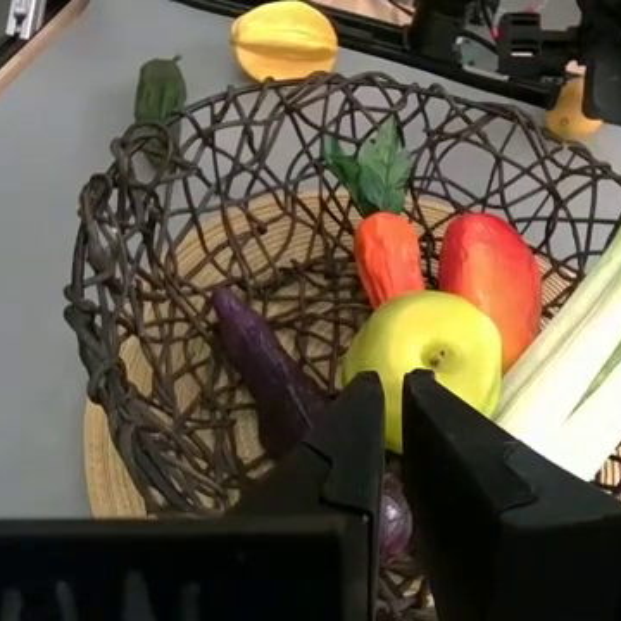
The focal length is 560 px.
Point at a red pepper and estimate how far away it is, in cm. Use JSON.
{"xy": [494, 275], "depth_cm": 31.0}
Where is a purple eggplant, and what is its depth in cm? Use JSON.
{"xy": [259, 361], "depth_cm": 28.4}
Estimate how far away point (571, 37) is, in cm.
46.2
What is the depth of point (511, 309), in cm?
30.3
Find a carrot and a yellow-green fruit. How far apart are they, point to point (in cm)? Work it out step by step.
Carrot: at (387, 256), depth ≈ 32.8 cm
Yellow-green fruit: at (425, 352), depth ≈ 24.1 cm
Difference in the image plane ≈ 5.0 cm
Depth difference = 32.8 − 24.1 = 8.7 cm
Distance = √(difference in the image plane² + depth difference²) = √(5.0² + 8.7²) = 10.0 cm
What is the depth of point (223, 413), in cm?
28.4
